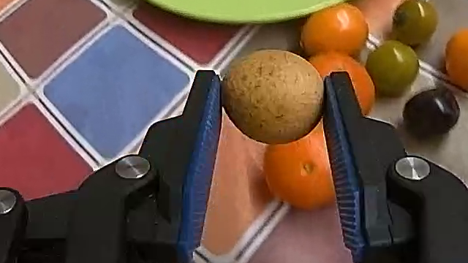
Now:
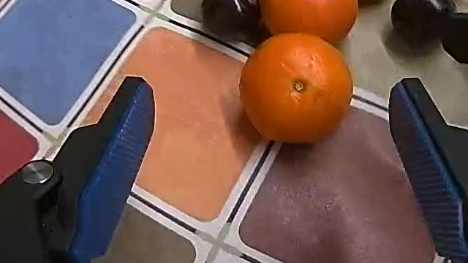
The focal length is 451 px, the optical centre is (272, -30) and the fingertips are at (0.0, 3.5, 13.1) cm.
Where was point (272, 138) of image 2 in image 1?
[282, 199]
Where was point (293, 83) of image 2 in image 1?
[303, 164]
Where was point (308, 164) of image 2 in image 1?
[308, 225]
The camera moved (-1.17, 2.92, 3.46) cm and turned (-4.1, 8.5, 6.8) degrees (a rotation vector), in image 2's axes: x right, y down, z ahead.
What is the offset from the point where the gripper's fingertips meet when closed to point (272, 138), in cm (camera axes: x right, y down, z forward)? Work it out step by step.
Same point in image 1: (282, 199)
Lens distortion: too large to triangulate
Depth by eye ≈ 15.1 cm
Right of the camera ≈ 0.0 cm
Down from the camera ≈ 5.9 cm
Offset = (right, down, depth) - fingertips = (0.0, 5.9, 15.1) - (0.0, 3.5, 13.1) = (0.0, 2.4, 2.0) cm
Would closing now pinch that exact spot? no
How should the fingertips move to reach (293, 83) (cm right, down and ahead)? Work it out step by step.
Same point in image 1: (303, 164)
Lens distortion: too large to triangulate
Depth by eye ≈ 14.4 cm
Right of the camera = (x - centre x) · depth / focal length = (293 - 272) · 14.4 / 451 = 0.7 cm
Down from the camera = (y - centre y) · depth / focal length = (83 - (-30)) · 14.4 / 451 = 3.6 cm
Offset = (right, down, depth) - fingertips = (0.7, 3.6, 14.4) - (0.0, 3.5, 13.1) = (0.7, 0.1, 1.3) cm
Would closing now pinch that exact spot? maybe
